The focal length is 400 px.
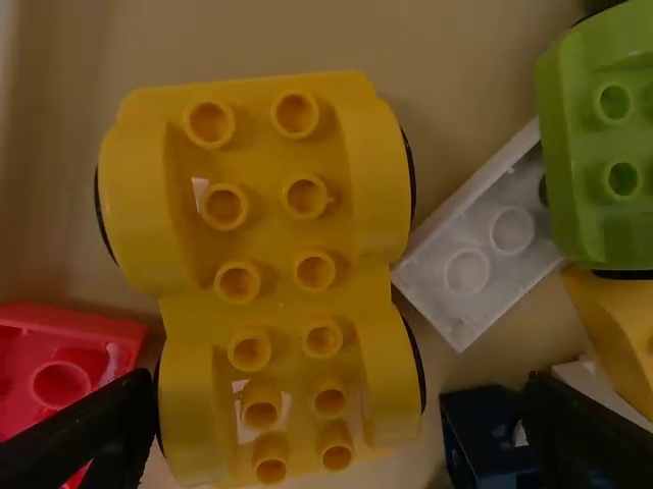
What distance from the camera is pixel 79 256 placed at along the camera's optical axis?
98mm

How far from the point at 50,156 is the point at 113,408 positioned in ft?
0.195

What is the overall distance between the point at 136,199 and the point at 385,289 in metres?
0.050

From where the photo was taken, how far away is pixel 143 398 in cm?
8.8

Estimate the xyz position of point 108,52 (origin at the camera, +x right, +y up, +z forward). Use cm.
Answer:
(-5.1, 4.5, 8.9)

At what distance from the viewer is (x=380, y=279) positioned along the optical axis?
82mm

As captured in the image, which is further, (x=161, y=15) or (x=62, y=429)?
(x=161, y=15)

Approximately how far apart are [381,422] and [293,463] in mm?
25

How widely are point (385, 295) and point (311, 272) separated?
1.7 centimetres

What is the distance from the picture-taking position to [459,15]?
0.327 feet

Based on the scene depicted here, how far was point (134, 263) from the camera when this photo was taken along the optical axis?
0.067 meters

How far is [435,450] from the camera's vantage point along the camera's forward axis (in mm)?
131

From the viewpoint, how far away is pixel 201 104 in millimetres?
67

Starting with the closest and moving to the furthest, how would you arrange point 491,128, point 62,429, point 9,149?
point 62,429 < point 9,149 < point 491,128

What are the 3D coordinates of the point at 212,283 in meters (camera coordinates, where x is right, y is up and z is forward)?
(-0.024, -0.007, 0.077)

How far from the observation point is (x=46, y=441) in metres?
0.061

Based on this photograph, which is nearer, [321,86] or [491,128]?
[321,86]
